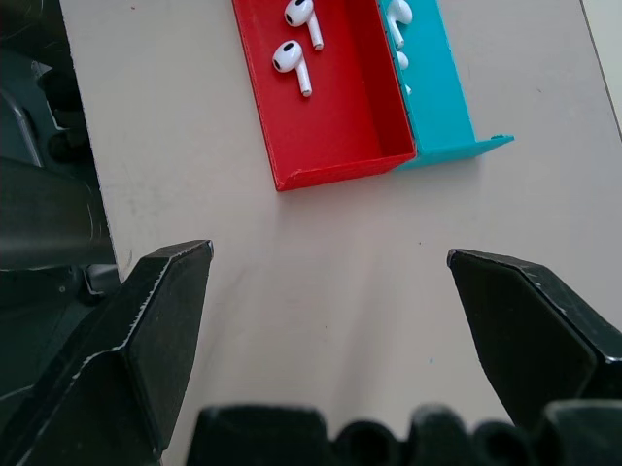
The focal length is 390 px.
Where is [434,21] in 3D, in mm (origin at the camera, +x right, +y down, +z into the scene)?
(86, -140, 252)

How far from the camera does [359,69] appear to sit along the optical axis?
0.23 metres

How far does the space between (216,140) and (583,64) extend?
30.7 cm

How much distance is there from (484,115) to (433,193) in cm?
7.6

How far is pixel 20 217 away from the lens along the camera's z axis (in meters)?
0.30

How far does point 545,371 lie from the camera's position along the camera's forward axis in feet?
0.22

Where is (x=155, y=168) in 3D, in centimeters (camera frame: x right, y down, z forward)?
(-7.5, -3.2, 19.1)

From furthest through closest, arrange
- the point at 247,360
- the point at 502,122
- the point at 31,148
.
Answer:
1. the point at 31,148
2. the point at 502,122
3. the point at 247,360

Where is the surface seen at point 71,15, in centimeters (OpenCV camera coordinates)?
(-11.9, -11.0, 19.2)

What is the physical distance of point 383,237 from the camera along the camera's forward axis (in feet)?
0.72

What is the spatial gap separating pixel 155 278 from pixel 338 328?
147 mm

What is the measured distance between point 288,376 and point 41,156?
811 millimetres

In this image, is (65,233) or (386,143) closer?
(386,143)

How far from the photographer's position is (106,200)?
182 mm

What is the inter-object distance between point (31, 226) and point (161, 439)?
0.32 meters

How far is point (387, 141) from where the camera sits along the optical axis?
0.22m

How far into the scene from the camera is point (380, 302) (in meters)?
0.21

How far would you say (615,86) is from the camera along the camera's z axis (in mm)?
316

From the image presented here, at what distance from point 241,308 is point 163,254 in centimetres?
11.5

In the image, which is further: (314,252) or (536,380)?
(314,252)

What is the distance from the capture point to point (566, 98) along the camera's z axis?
295mm

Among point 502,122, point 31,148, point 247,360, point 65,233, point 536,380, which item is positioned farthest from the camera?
point 31,148

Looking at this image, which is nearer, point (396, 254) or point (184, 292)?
point (184, 292)
